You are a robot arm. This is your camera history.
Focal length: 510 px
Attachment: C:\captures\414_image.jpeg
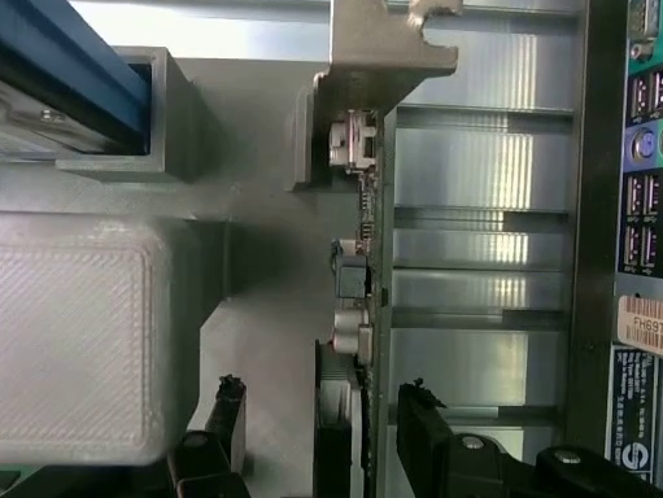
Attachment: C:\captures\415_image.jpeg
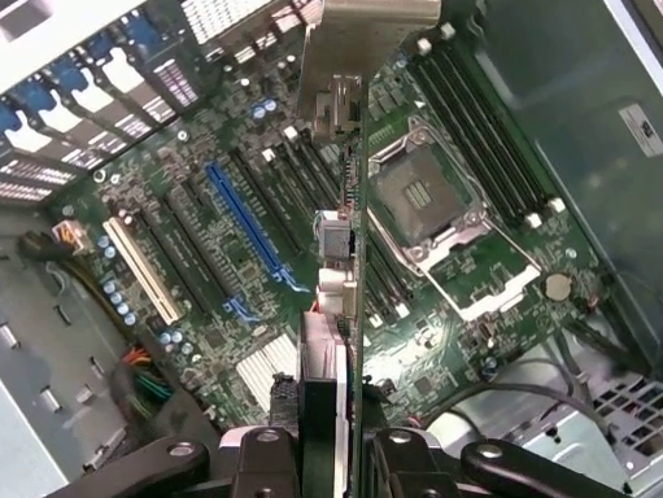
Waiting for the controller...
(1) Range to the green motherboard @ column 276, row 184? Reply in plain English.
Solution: Close to 37.0 centimeters.
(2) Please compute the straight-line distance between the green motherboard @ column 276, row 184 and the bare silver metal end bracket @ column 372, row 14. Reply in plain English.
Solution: Best guess: 26.9 centimeters.
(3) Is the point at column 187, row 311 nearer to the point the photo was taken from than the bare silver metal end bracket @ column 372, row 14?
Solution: no
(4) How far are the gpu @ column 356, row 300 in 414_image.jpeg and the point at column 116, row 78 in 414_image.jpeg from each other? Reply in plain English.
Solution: Approximately 8.3 centimeters.
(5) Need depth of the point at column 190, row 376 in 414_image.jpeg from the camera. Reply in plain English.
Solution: I'd say 6.4 centimeters.
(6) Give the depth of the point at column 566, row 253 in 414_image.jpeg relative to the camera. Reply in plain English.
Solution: That's 20.6 centimeters.
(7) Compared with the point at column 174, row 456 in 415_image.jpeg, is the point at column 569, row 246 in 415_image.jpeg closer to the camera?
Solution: no
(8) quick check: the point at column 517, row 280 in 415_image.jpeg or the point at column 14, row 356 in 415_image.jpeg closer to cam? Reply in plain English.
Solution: Should be the point at column 14, row 356 in 415_image.jpeg.
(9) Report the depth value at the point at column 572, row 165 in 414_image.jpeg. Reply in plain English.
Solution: It's 20.3 centimeters away.
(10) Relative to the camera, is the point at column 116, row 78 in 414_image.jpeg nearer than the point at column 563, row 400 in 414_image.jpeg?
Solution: yes
